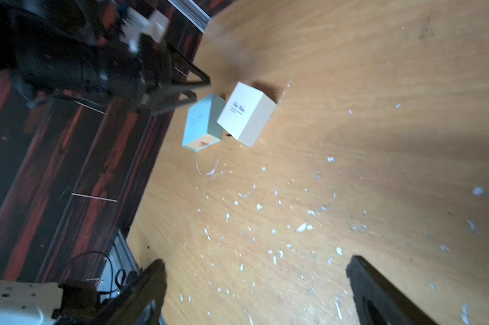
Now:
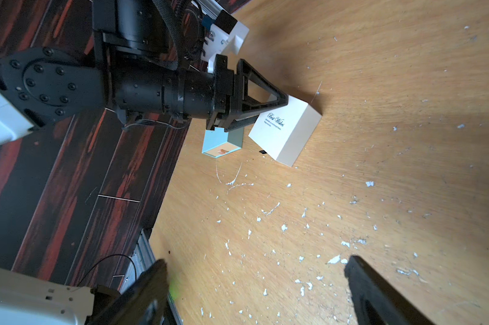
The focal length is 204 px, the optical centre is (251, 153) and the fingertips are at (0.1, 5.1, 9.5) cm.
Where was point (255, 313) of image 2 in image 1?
[232, 288]
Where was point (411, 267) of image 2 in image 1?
[361, 223]
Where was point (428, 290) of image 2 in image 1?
[374, 239]
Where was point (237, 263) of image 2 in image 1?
[216, 245]
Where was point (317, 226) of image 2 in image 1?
[287, 200]
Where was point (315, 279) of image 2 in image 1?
[286, 247]
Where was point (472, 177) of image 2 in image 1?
[406, 145]
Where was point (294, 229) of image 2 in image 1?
[268, 206]
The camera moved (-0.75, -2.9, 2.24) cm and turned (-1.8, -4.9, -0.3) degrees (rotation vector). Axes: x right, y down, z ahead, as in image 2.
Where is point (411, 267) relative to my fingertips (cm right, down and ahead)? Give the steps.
Same point in image 1: (361, 223)
Lens distortion: small
With the camera's turn undone = (361, 223) rotated by (1.8, 4.9, 0.3) degrees = (383, 220)
Parallax in y = 220 - 267 = -47 px
Pixels from centre = 220 - 153 = 67 px
Depth = (focal length × move down - pixels from centre × move ahead) / parallax = (204 × (-2.9) - 67 × 2.24) / (-47) = (-591.6 - 150.08) / (-47) = -741.68 / (-47) = 15.8 cm
Right of the camera ≈ 12.4 cm
Down from the camera ≈ 8.3 cm
Offset = (right, down, depth) - fingertips = (12.4, 8.3, 15.8) - (0.1, 5.1, 9.5) = (12.3, 3.2, 6.3) cm
If I closed now, would that point be between the fingertips? no
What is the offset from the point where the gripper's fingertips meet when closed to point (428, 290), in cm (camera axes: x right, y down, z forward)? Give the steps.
Same point in image 1: (374, 239)
Lens distortion: small
With the camera's turn undone = (374, 239) rotated by (1.8, 4.9, 0.3) degrees = (397, 237)
Parallax in y = 237 - 290 = -53 px
Pixels from centre = 237 - 153 = 84 px
Depth = (focal length × move down - pixels from centre × move ahead) / parallax = (204 × (-2.9) - 84 × 2.24) / (-53) = (-591.6 - 188.16) / (-53) = -779.76 / (-53) = 14.7 cm
Right of the camera ≈ 12.8 cm
Down from the camera ≈ 9.3 cm
Offset = (right, down, depth) - fingertips = (12.8, 9.3, 14.7) - (0.1, 5.1, 9.5) = (12.7, 4.2, 5.2) cm
If I closed now, would that point be between the fingertips? no
